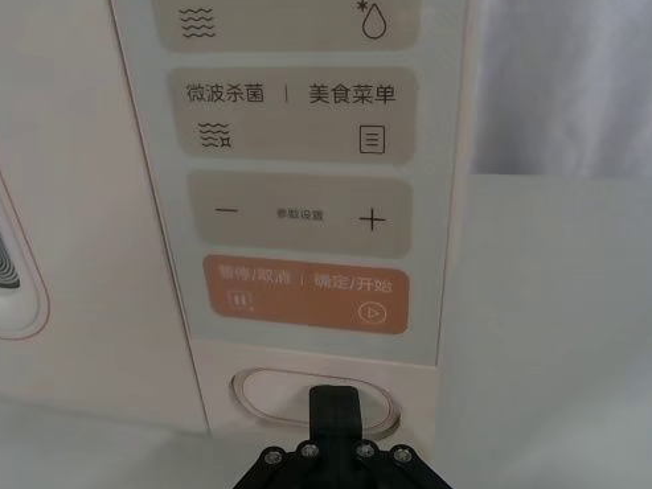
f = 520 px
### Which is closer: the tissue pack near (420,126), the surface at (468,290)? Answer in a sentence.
I can't answer that: there isn't a tissue pack in the photo.

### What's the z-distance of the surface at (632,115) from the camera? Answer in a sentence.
Looking through the camera, the surface at (632,115) is about 0.434 meters away.

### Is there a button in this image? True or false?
true

